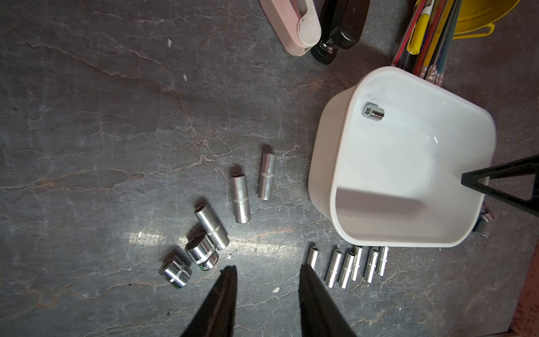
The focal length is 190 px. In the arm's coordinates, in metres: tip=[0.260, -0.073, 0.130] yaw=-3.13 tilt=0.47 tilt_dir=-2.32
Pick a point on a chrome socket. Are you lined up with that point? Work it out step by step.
Chrome socket: at (210, 223)
Going straight down, the gripper lands at: (232, 204)
Offset right in the image ≈ -0.023 m
Offset up in the image ≈ -0.017 m
Image right, in the arm's axes = (cos(yaw), sin(yaw)) = (cos(-3.13), sin(-3.13)) = (-1.000, -0.012)
Image up, in the arm's axes = (-sin(yaw), cos(yaw)) = (0.012, -1.000)
Move = offset right * image right + offset up * image up = -0.023 * (-1.000, -0.012) + (-0.017) * (0.012, -1.000) = (0.023, 0.017) m
Target = tip + move = (0.260, -0.073) + (0.023, 0.017) = (0.283, -0.056) m
Distance to move = sqrt(0.023^2 + 0.017^2) = 0.029 m
Lined up (within 0.02 m)? 0.029 >= 0.02, so no
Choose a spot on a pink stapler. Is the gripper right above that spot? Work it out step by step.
Pink stapler: at (292, 15)
Going straight down, the gripper lands at: (232, 204)
Offset right in the image ≈ 0.060 m
Offset up in the image ≈ 0.173 m
Image right, in the arm's axes = (cos(yaw), sin(yaw)) = (cos(-3.13), sin(-3.13)) = (-1.000, -0.012)
Image up, in the arm's axes = (-sin(yaw), cos(yaw)) = (0.012, -1.000)
Move = offset right * image right + offset up * image up = 0.060 * (-1.000, -0.012) + 0.173 * (0.012, -1.000) = (-0.058, -0.174) m
Target = tip + move = (0.260, -0.073) + (-0.058, -0.174) = (0.202, -0.247) m
Distance to move = sqrt((-0.058)^2 + (-0.174)^2) = 0.183 m
Lined up (within 0.02 m)? 0.183 >= 0.02, so no
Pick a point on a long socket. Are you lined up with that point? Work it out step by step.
Long socket: at (238, 181)
Going straight down, the gripper lands at: (232, 204)
Offset right in the image ≈ 0.006 m
Offset up in the image ≈ 0.023 m
Image right, in the arm's axes = (cos(yaw), sin(yaw)) = (cos(-3.13), sin(-3.13)) = (-1.000, -0.012)
Image up, in the arm's axes = (-sin(yaw), cos(yaw)) = (0.012, -1.000)
Move = offset right * image right + offset up * image up = 0.006 * (-1.000, -0.012) + 0.023 * (0.012, -1.000) = (-0.006, -0.023) m
Target = tip + move = (0.260, -0.073) + (-0.006, -0.023) = (0.254, -0.096) m
Distance to move = sqrt((-0.006)^2 + (-0.023)^2) = 0.024 m
Lined up (within 0.02 m)? 0.024 >= 0.02, so no
